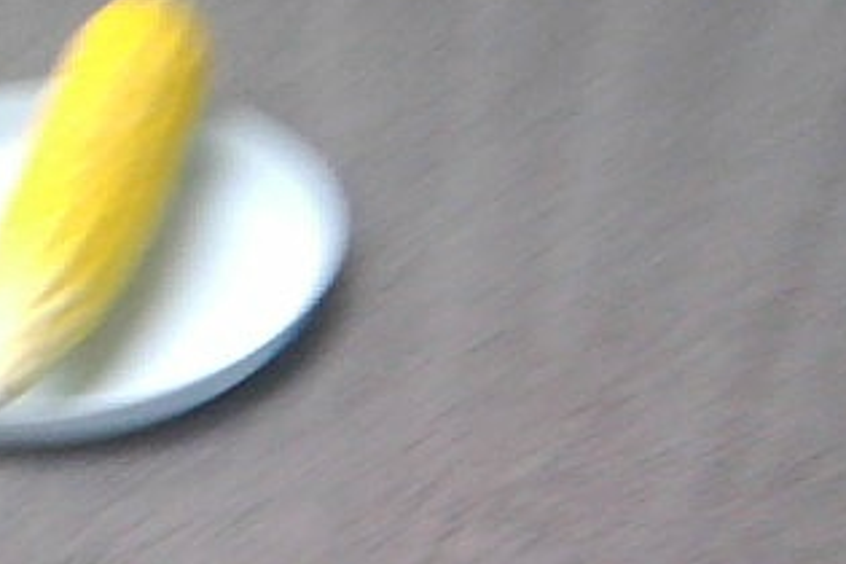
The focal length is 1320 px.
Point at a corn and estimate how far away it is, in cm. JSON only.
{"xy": [100, 178], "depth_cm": 42.5}
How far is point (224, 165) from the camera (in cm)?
50.9
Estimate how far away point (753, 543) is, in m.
0.40
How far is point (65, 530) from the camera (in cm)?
37.7
